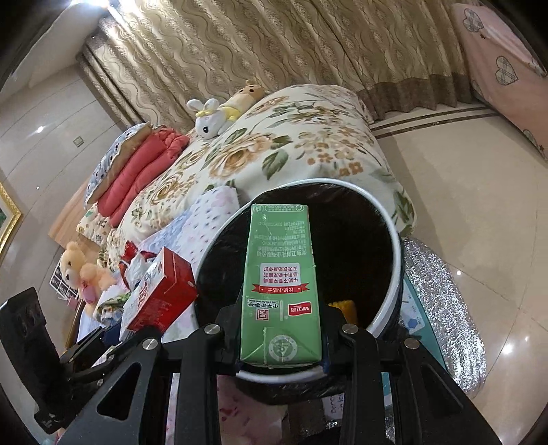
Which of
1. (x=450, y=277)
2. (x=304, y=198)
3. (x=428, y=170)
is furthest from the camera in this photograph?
(x=428, y=170)

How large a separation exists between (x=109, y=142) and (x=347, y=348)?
2.217 m

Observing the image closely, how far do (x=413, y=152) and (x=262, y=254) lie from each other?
1137 mm

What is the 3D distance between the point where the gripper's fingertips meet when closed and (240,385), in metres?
0.102

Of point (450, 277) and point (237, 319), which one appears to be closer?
point (237, 319)

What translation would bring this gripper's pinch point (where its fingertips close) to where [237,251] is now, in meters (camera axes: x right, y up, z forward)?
(-0.052, 0.016, 0.129)

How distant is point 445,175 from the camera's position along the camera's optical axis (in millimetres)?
692

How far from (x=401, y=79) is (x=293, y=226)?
1576 mm

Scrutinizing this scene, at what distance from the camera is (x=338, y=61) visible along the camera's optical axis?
37.63 inches

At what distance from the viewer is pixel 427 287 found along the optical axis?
13.62 inches

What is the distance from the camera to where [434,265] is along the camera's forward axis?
362mm

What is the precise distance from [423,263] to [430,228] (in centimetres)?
32.9

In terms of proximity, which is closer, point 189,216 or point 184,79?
point 189,216

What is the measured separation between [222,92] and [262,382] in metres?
1.677

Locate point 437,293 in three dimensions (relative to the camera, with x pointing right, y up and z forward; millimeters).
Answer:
(321, -119, 326)

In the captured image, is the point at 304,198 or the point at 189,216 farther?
the point at 189,216

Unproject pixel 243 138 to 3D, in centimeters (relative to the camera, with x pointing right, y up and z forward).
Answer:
(-9.1, 24.6, 49.3)

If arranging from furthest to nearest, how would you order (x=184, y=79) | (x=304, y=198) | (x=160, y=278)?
(x=184, y=79) > (x=304, y=198) > (x=160, y=278)

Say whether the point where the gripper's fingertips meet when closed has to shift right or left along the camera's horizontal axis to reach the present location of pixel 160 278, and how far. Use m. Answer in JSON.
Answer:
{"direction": "left", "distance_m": 0.084}

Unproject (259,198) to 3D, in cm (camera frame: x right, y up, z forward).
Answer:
(-2.3, 4.3, 24.7)

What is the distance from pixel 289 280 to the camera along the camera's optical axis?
92 millimetres

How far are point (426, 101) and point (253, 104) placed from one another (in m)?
1.240

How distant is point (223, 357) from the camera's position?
0.069m

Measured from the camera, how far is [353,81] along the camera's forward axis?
105.1 centimetres

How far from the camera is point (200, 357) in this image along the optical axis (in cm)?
6.1

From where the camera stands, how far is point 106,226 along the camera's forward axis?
3.359 ft

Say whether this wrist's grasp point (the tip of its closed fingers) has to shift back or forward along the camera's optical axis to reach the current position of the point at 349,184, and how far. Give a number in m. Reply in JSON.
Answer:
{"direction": "forward", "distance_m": 0.062}
